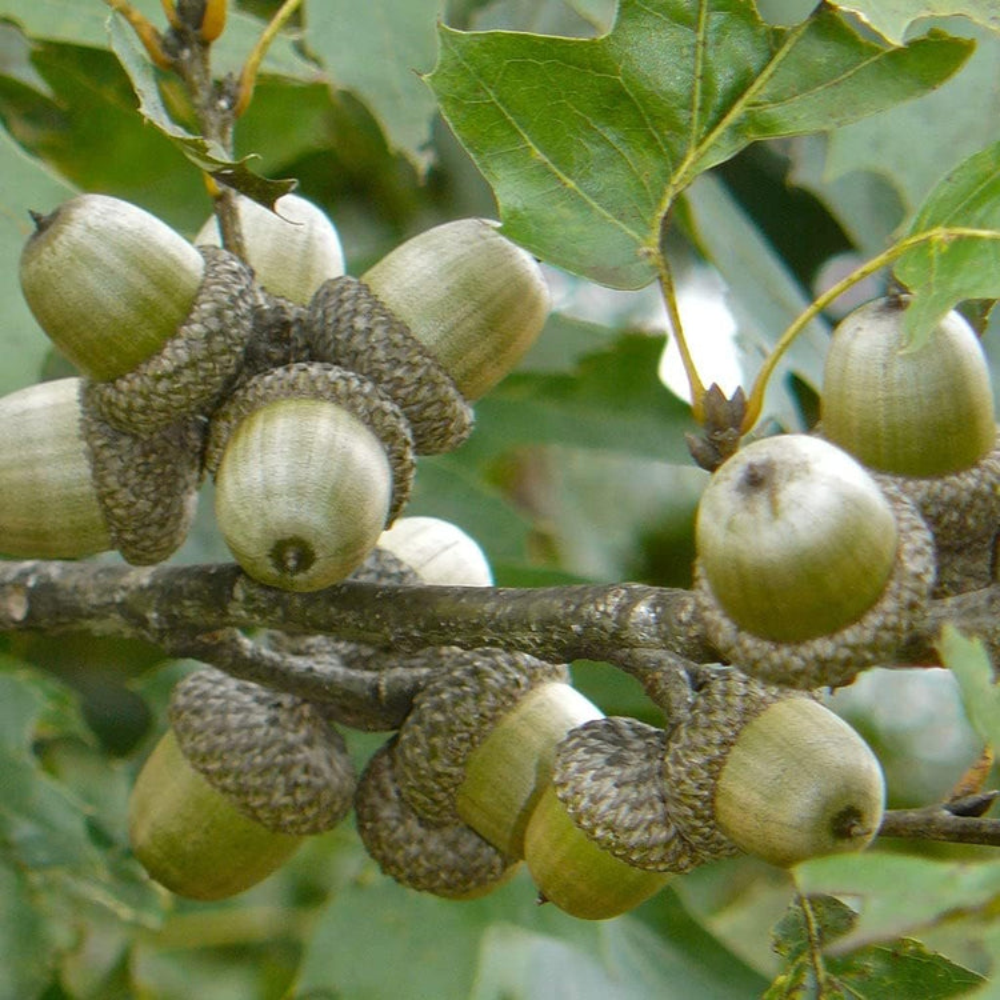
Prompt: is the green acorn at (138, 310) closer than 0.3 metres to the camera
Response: yes

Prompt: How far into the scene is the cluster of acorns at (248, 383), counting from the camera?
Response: 0.162 metres

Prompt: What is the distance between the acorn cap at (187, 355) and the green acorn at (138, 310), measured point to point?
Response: 0.005 metres

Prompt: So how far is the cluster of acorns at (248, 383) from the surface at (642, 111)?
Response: 0.035 metres

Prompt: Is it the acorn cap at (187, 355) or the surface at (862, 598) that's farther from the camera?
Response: the acorn cap at (187, 355)

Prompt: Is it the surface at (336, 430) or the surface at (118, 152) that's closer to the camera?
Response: the surface at (336, 430)

